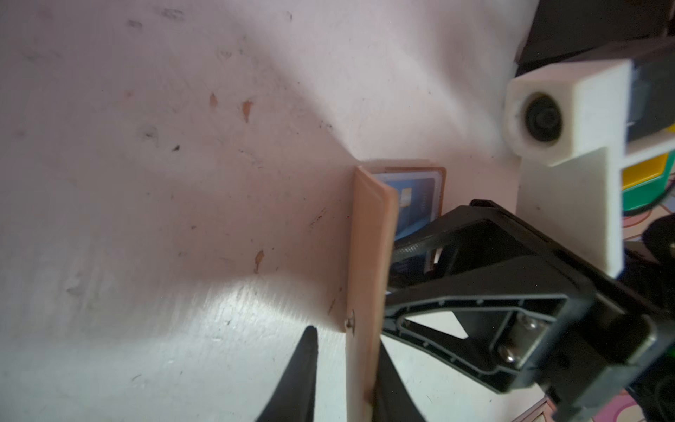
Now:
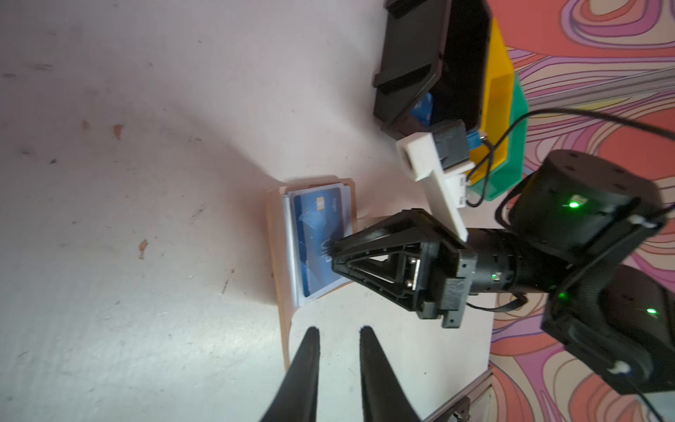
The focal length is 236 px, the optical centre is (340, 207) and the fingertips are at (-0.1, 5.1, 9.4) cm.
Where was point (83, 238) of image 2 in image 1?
[201, 247]
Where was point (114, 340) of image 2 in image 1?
[223, 364]
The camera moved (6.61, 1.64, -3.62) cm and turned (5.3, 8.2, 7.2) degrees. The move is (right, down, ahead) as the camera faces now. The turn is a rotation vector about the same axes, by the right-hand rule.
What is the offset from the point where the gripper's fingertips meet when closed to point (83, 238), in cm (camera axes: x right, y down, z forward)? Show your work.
Same point in image 1: (201, 247)
Lens distortion: small
Without the rotation = (201, 247) rotated by (-5.3, -8.2, -7.2) degrees = (155, 297)
Disparity in x = 155 - 83 = 72 px
Pixels from centre = 155 - 340 = -185 px
Depth = (focal length · move right - pixels from centre · move ahead) / disparity = (236 · 6.61 - (-185) · (-3.62)) / 72 = (1559.96 - 669.7) / 72 = 890.26 / 72 = 12.4 cm
Right of the camera ≈ -13.6 cm
Down from the camera ≈ 1.5 cm
From the fingertips = (right, down, depth) - fingertips = (-13.6, 1.5, 12.4) - (-0.1, 5.1, 9.4) = (-13.5, -3.6, 3.0) cm
Between the fingers? no
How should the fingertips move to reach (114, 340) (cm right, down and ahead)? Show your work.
Same point in image 1: (223, 364)
Lens distortion: small
Without the rotation = (223, 364) rotated by (-5.3, -8.2, -7.2) degrees = (192, 432)
Disparity in y = 432 - 340 = 92 px
Pixels from centre = 432 - 207 = 225 px
Depth = (focal length · move down - pixels from centre · move ahead) / disparity = (236 · 1.64 - 225 · (-3.62)) / 92 = (387.04 - (-814.5)) / 92 = 1201.54 / 92 = 13.1 cm
Right of the camera ≈ -12.6 cm
Down from the camera ≈ 7.0 cm
From the fingertips = (right, down, depth) - fingertips = (-12.6, 7.0, 13.1) - (-0.1, 5.1, 9.4) = (-12.5, 1.9, 3.7) cm
Between the fingers? no
